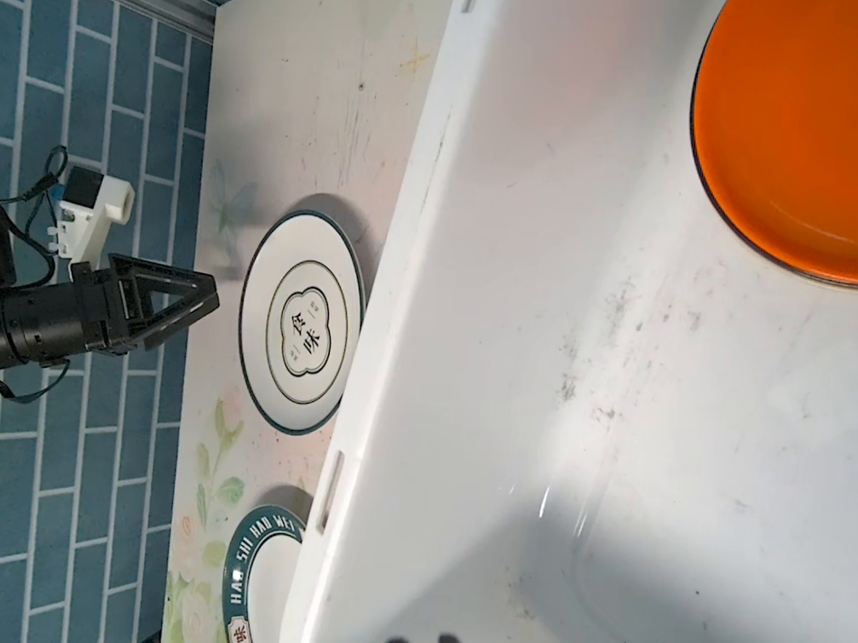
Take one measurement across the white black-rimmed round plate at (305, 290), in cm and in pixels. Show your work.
Actual span ≈ 18.9 cm
Edges: (275, 427), (322, 215)
Apparent span = sqrt((322 - 275)^2 + (427 - 215)^2) = 217 px
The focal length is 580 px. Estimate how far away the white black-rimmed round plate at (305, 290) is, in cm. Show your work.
Distance = focal length * actual span / apparent span = 580 * 18.9 / 217 = 50.5 cm
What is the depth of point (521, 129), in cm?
23.5
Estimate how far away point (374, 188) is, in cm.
46.1
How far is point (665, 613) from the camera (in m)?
0.290
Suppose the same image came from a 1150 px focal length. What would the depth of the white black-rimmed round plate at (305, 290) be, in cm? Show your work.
Distance = focal length * actual span / apparent span = 1150 * 18.9 / 217 = 100.2 cm
